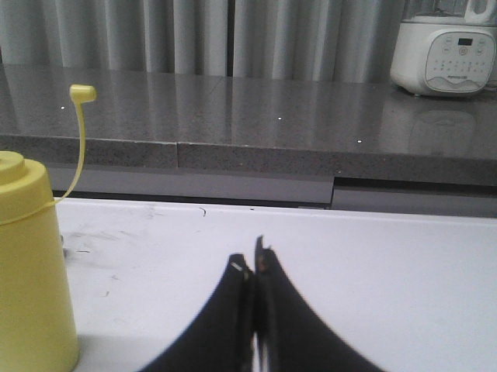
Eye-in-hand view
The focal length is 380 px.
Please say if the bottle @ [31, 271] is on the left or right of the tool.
Should be left.
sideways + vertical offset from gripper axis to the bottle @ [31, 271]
It's 0.141 m left and 0.073 m down.
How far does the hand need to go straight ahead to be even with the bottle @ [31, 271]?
About 0.111 m.
